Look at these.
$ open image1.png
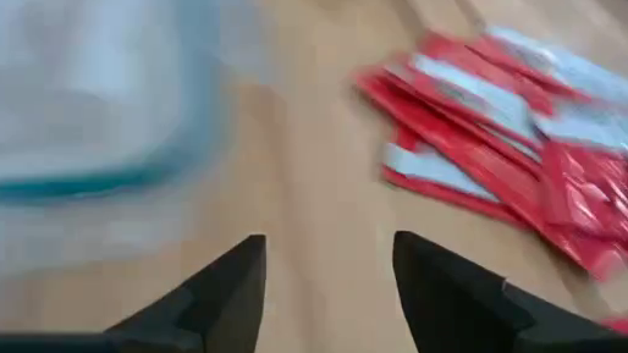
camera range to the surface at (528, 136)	8 in.
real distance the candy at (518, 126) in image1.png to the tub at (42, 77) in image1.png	10 in.
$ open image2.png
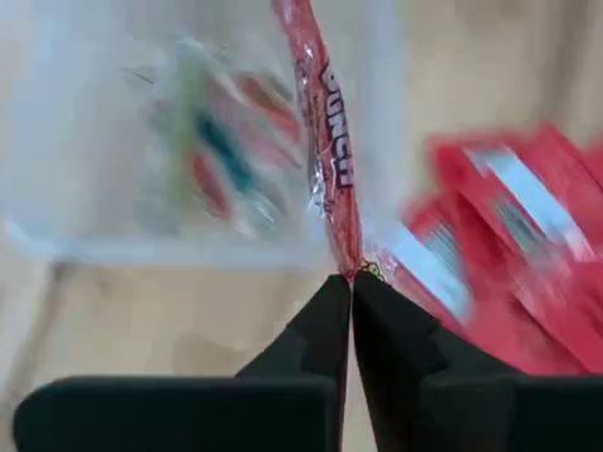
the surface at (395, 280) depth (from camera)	8 in.
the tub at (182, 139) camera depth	10 in.
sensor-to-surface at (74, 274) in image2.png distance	9 in.
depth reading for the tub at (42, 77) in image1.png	9 in.
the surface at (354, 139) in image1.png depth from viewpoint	8 in.
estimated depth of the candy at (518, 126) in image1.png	9 in.
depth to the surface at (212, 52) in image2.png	10 in.
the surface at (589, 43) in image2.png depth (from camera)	9 in.
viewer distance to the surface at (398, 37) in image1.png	11 in.
